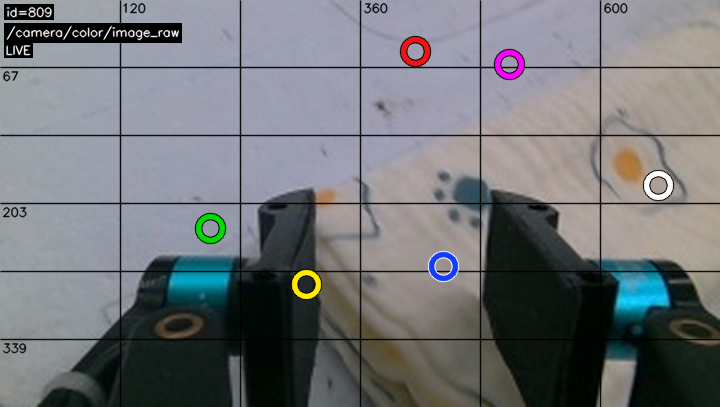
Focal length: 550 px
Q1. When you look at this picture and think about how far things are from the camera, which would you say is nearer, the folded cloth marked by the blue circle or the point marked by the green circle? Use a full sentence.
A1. Of the two, the folded cloth marked by the blue circle and the point marked by the green circle, the one nearest the camera is the folded cloth marked by the blue circle.

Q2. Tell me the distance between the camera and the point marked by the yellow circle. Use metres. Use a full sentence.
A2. Seen from the camera, the point marked by the yellow circle lies at a depth of 0.084 meters.

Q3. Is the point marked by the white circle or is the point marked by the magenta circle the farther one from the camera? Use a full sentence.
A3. Of the point marked by the white circle and the point marked by the magenta circle, the one with the larger depth is the point marked by the magenta circle.

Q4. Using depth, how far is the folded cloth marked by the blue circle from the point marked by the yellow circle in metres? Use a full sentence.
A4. Taking depth into account, the folded cloth marked by the blue circle and the point marked by the yellow circle are 0.036 meters apart.

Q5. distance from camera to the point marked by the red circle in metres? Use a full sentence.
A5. The point marked by the red circle has a depth from the camera of 0.196 meters.

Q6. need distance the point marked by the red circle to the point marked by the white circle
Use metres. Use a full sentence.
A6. The distance from the point marked by the red circle to the point marked by the white circle is 0.090 meters.

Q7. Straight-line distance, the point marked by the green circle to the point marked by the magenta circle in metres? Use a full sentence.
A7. The vector from the point marked by the green circle to the point marked by the magenta circle has a length of 0.126 meters.

